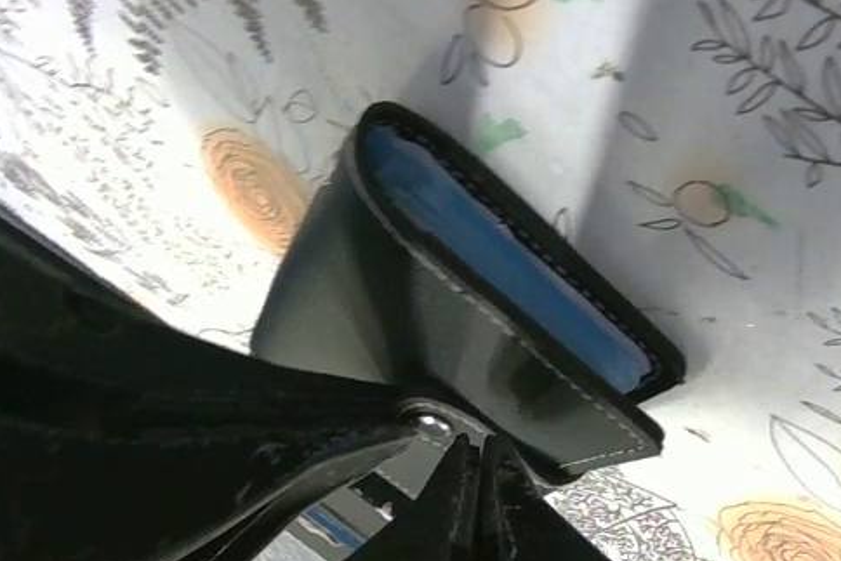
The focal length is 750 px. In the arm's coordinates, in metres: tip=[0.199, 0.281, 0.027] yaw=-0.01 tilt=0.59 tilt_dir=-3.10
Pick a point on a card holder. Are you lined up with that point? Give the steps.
Card holder: pixel (435, 296)
Going straight down, the gripper lands at: (502, 423)
Gap right in the image ≈ -0.014 m
Gap up in the image ≈ 0.030 m
Image right, in the arm's axes = (cos(yaw), sin(yaw)) = (cos(-0.01), sin(-0.01)) = (1.000, -0.010)
Image up, in the arm's axes = (-sin(yaw), cos(yaw)) = (0.010, 1.000)
Move = gap right * image right + gap up * image up = -0.014 * (1.000, -0.010) + 0.030 * (0.010, 1.000) = (-0.014, 0.030) m
Target = tip + move = (0.199, 0.281) + (-0.014, 0.030) = (0.185, 0.311) m
Distance to move = sqrt((-0.014)^2 + 0.030^2) = 0.033 m
Lined up (within 0.02 m)? 0.033 >= 0.02, so no
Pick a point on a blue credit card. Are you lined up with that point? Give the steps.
Blue credit card: pixel (431, 198)
Going straight down, the gripper lands at: (502, 423)
Gap right in the image ≈ -0.020 m
Gap up in the image ≈ 0.043 m
Image right, in the arm's axes = (cos(yaw), sin(yaw)) = (cos(-0.01), sin(-0.01)) = (1.000, -0.010)
Image up, in the arm's axes = (-sin(yaw), cos(yaw)) = (0.010, 1.000)
Move = gap right * image right + gap up * image up = -0.020 * (1.000, -0.010) + 0.043 * (0.010, 1.000) = (-0.020, 0.043) m
Target = tip + move = (0.199, 0.281) + (-0.020, 0.043) = (0.179, 0.324) m
Distance to move = sqrt((-0.020)^2 + 0.043^2) = 0.047 m
Lined up (within 0.02 m)? 0.047 >= 0.02, so no
